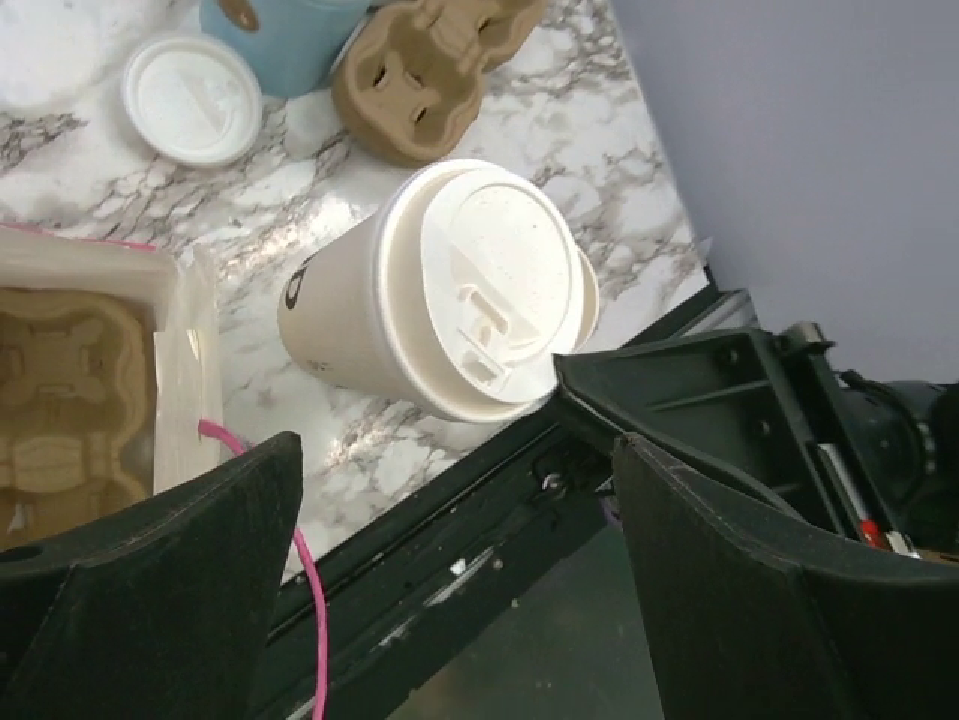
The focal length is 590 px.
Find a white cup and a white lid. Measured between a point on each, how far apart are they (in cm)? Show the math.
White cup: pixel (438, 311), depth ≈ 17.0 cm
White lid: pixel (191, 90), depth ≈ 43.0 cm
Gap across the image ≈ 27.7 cm
Depth gap = 43.0 − 17.0 = 26.0 cm
Total distance = √(gap across the image² + depth gap²) = √(27.7² + 26.0²) = 38.0 cm
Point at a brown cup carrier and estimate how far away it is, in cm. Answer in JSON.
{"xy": [408, 81], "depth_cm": 49.4}
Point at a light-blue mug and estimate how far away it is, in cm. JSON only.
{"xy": [291, 41], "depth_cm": 40.5}
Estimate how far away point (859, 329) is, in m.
0.687
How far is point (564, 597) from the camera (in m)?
0.624
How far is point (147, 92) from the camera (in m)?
0.418
